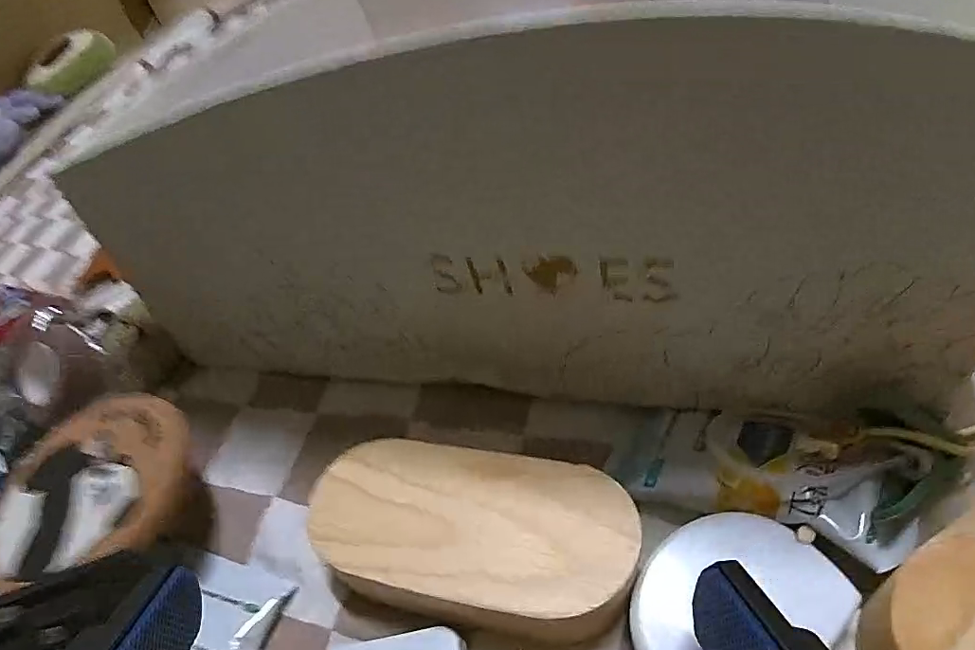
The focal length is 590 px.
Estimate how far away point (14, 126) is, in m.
0.584
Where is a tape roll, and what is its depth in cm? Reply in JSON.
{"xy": [78, 59], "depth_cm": 67.0}
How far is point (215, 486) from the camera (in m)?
0.206
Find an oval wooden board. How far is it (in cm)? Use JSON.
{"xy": [526, 547], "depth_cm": 13.8}
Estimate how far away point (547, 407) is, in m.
0.188
